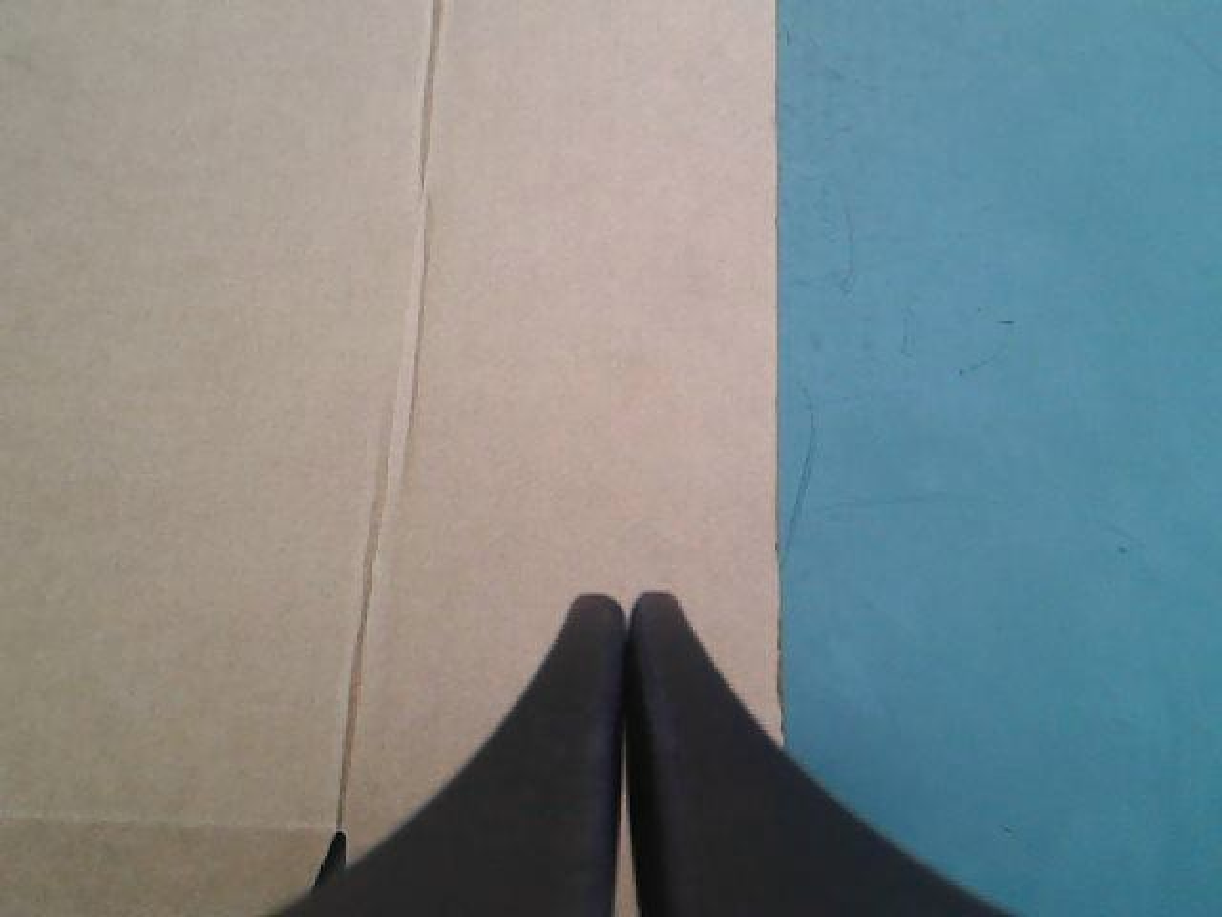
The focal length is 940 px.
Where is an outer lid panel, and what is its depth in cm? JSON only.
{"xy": [571, 344], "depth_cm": 25.7}
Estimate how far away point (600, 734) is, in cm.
8.5
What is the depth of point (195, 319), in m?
0.261
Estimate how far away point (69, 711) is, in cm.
23.0
